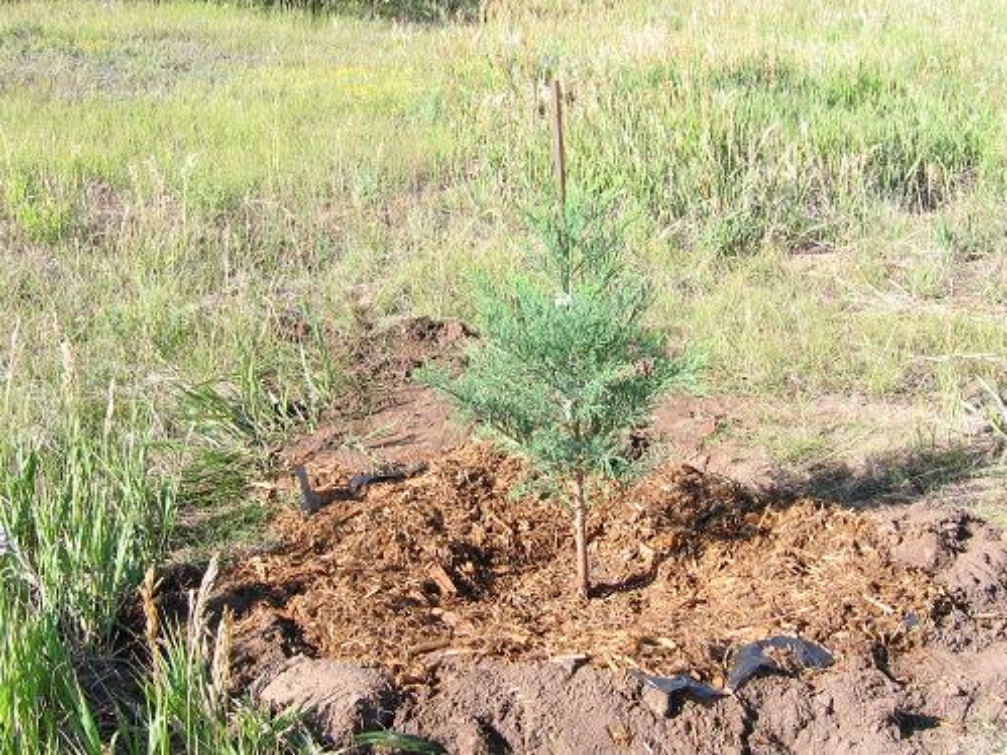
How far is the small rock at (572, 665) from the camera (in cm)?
279.7
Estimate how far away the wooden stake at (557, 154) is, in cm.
354.1
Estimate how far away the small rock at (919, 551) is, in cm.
333.0
